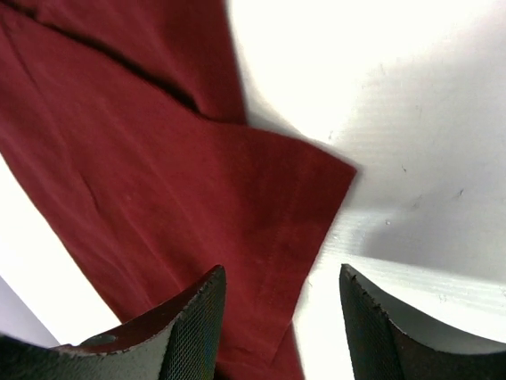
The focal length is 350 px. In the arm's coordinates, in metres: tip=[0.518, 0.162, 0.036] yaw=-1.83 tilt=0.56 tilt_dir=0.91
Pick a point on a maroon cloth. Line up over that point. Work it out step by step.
Maroon cloth: at (124, 137)
Where the gripper would land: (303, 237)
Error right in the image ~ -0.100 m
Error up in the image ~ 0.030 m
Image right, in the arm's axes = (cos(yaw), sin(yaw)) = (cos(-1.83), sin(-1.83)) = (-0.256, -0.967)
Image up, in the arm's axes = (-sin(yaw), cos(yaw)) = (0.967, -0.256)
Move = error right * image right + error up * image up = -0.100 * (-0.256, -0.967) + 0.030 * (0.967, -0.256) = (0.055, 0.089) m
Goal = tip + move = (0.518, 0.162) + (0.055, 0.089) = (0.573, 0.251) m
Length of the move = sqrt(0.055**2 + 0.089**2) = 0.105 m
Already lined up (within 0.02 m)? 0.105 >= 0.02, so no
